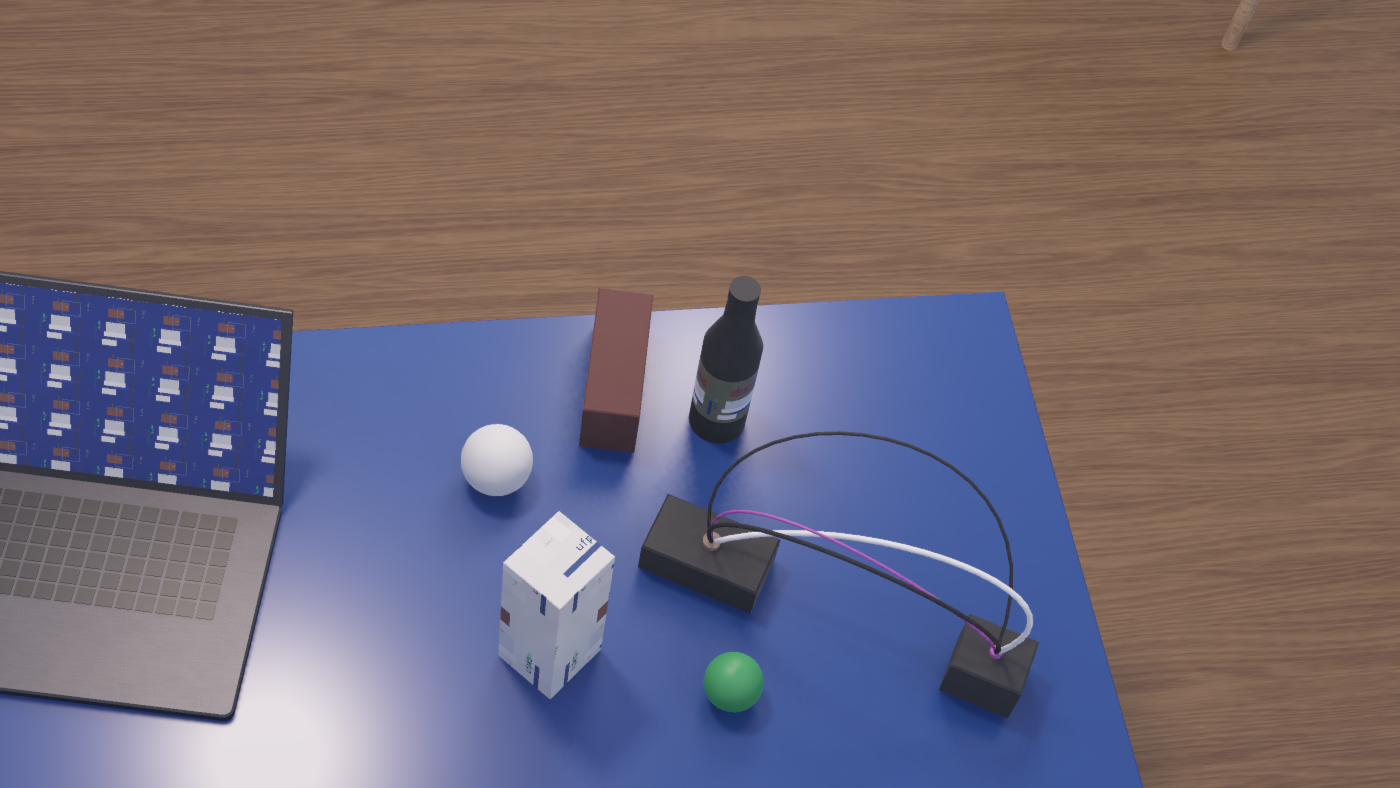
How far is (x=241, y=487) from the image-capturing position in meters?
1.923

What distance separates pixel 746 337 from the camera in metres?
1.907

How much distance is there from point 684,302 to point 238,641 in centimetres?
128.6

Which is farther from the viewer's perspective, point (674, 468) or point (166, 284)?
point (166, 284)

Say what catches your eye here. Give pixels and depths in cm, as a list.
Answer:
- block [616, 370]: 199.3 cm
- box [554, 604]: 171.1 cm

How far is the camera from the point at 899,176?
3.196m

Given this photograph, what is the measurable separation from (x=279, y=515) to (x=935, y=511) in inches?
26.05

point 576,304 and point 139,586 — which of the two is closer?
point 139,586

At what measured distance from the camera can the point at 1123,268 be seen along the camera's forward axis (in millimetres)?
3141

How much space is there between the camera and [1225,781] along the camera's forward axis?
2.667 metres

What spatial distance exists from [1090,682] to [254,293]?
4.951 feet

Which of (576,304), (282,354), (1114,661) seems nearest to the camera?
(282,354)

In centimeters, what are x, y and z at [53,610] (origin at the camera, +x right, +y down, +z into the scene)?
(-60.6, 20.3, 184.5)

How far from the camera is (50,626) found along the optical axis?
1.836m

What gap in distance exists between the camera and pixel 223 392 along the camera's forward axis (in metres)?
1.880

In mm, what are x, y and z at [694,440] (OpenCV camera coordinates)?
(-6, 48, 2041)

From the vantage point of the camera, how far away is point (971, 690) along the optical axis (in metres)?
1.888

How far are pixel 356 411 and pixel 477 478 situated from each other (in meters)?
0.169
